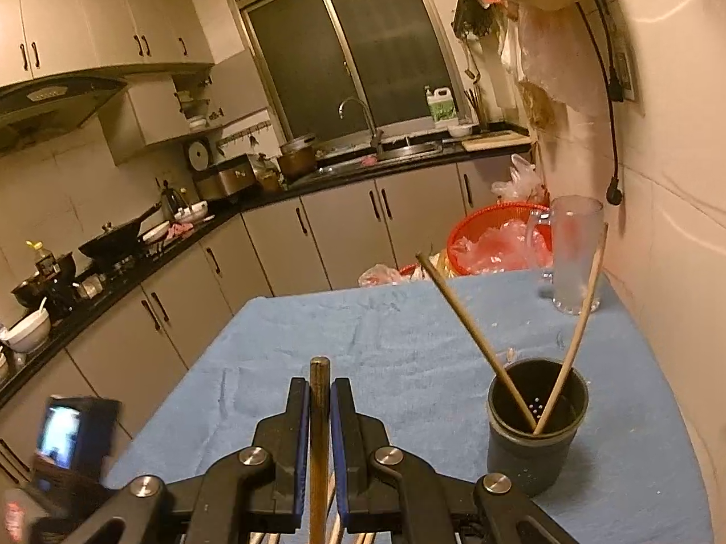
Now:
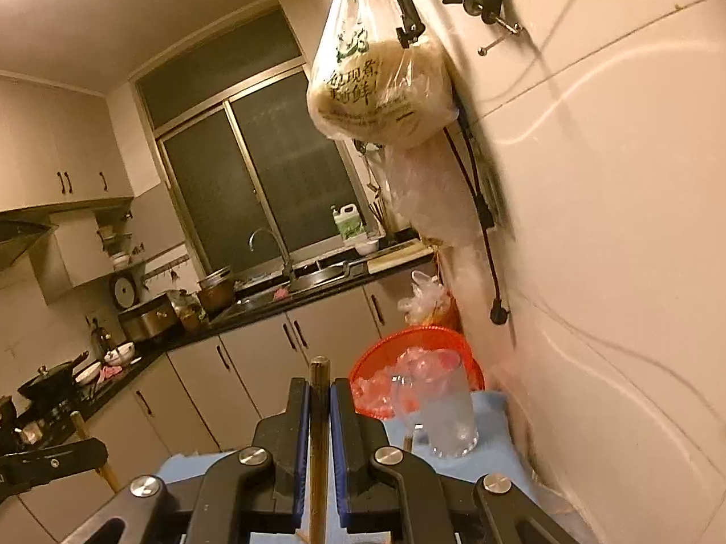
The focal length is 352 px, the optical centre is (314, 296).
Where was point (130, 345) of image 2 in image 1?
[204, 204]
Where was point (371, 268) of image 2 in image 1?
[467, 147]
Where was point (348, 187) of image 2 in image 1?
[444, 71]
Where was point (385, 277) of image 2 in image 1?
[480, 158]
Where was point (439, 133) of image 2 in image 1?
[574, 6]
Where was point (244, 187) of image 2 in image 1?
[334, 59]
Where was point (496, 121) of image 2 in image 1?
[638, 1]
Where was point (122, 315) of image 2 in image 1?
[197, 174]
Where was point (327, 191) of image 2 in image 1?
[421, 73]
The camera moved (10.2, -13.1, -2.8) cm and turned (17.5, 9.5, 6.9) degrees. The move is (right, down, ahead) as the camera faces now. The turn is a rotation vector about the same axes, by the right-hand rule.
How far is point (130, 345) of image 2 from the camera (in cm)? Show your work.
Match in image 1: (204, 204)
Lens distortion: too large to triangulate
Estimated depth ≈ 163.6 cm
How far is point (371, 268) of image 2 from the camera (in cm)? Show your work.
Match in image 1: (467, 147)
Lens distortion: too large to triangulate
Estimated depth ≈ 143.5 cm
